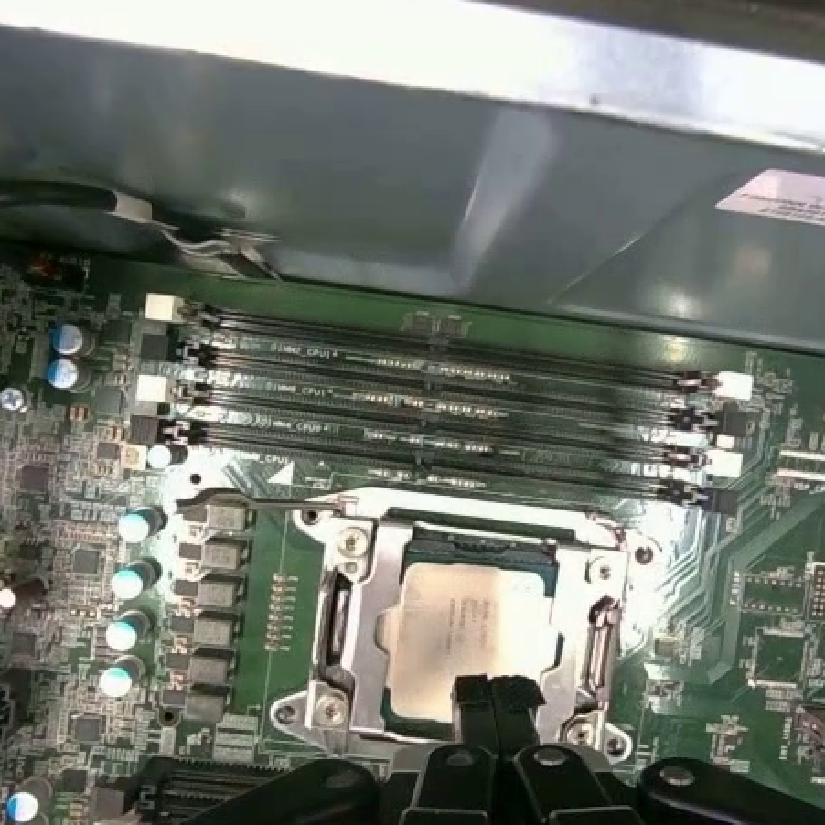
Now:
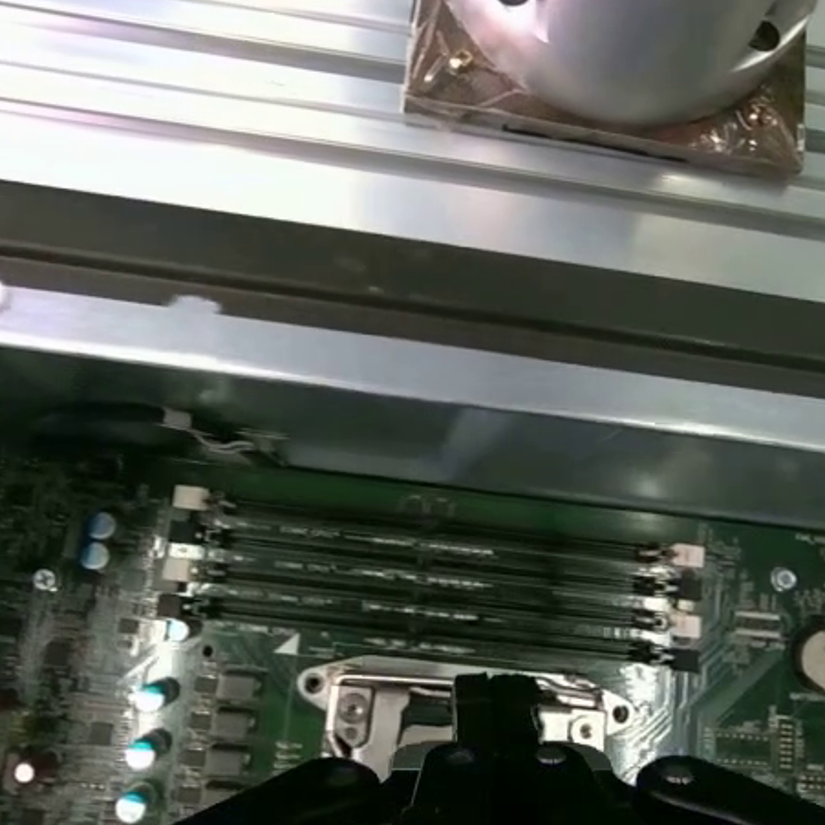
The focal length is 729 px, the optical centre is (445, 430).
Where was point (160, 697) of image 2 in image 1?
[145, 526]
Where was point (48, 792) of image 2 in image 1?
[37, 617]
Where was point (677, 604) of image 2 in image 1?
[716, 440]
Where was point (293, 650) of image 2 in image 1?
[287, 480]
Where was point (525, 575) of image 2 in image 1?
[547, 404]
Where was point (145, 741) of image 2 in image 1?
[133, 570]
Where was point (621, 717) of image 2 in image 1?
[644, 559]
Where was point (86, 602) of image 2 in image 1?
[60, 424]
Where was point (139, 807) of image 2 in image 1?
[132, 636]
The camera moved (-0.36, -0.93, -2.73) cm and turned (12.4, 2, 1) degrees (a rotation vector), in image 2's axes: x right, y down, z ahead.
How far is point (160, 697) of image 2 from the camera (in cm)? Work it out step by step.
In image 1: (145, 526)
Lens distortion: small
With the camera's turn undone = (145, 526) rotated by (-12.4, -2, -1) degrees = (100, 703)
Shift in x = 100 - 160 = -60 px
Pixels from centre = 100 - 445 = -345 px
Depth = (focal length * move right - pixels from centre * move ahead) / shift = (729 * (-0.36) - (-345) * (-2.73)) / (-60) = (-262.44 - 941.85) / (-60) = -1204.29 / (-60) = 20.1 cm
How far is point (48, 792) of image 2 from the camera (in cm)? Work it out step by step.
In image 1: (37, 617)
Lens distortion: small
With the camera's turn undone = (37, 617) rotated by (-12.4, -2, -1) degrees = (-30, 813)
Shift in x = -30 - 48 = -78 px
Pixels from centre = -30 - 445 = -475 px
Depth = (focal length * move right - pixels from centre * move ahead) / shift = (729 * (-0.36) - (-475) * (-2.73)) / (-78) = (-262.44 - 1296.75) / (-78) = -1559.19 / (-78) = 20.0 cm
